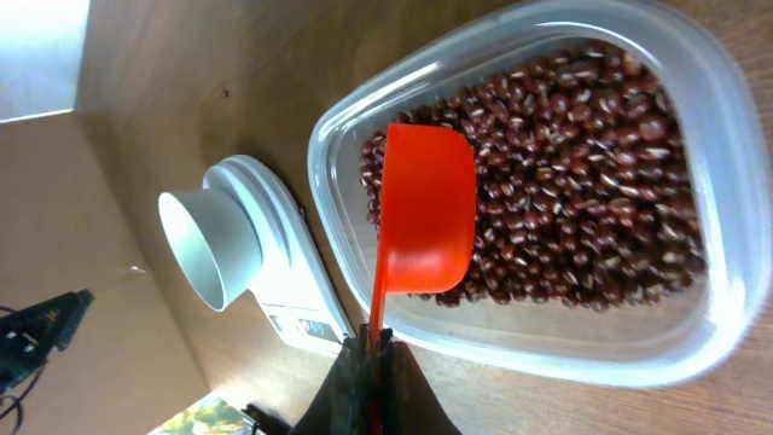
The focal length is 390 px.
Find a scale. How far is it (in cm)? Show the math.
Location: (291, 288)
Opposite edges: (232, 157), (320, 353)
Span in the image = √((320 − 232)² + (353 − 157)²) = 215 px
True span ≈ 22.1 cm
Distance from the camera = focal length × true span / span in the image = 390 × 22.1 / 215 = 40.1 cm
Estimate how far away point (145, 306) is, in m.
1.030
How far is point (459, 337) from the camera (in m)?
0.166
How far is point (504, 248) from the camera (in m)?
0.159
